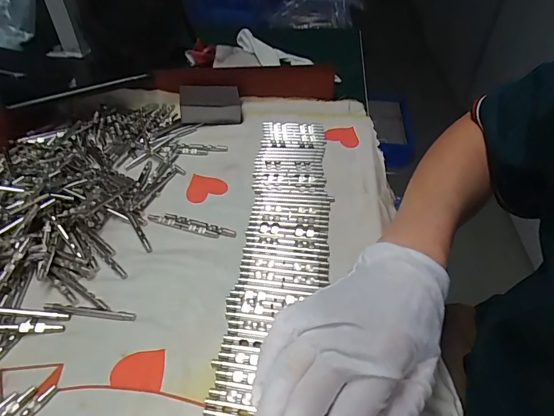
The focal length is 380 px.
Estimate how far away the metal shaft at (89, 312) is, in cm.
27.5
